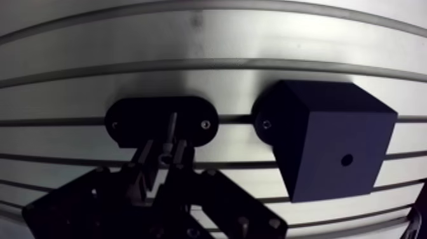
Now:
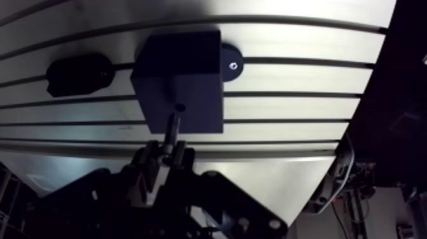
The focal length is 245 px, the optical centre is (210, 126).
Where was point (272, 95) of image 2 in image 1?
hidden
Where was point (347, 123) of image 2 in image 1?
[421, 184]
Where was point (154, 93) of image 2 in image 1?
[327, 137]
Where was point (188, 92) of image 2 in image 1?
[362, 137]
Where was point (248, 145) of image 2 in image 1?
[334, 225]
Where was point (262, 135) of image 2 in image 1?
[353, 209]
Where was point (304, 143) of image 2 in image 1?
[383, 214]
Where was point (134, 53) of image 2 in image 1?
[253, 101]
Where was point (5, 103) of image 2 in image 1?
[16, 152]
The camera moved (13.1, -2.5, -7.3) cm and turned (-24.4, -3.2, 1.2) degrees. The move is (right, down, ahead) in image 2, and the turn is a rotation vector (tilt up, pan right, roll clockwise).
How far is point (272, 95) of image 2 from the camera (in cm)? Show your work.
Match in image 1: hidden, so can't triangulate
Depth by eye ≈ 29.4 cm
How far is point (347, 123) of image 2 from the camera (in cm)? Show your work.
Match in image 1: (421, 184)
Lens distortion: too large to triangulate
Depth by eye ≈ 32.4 cm
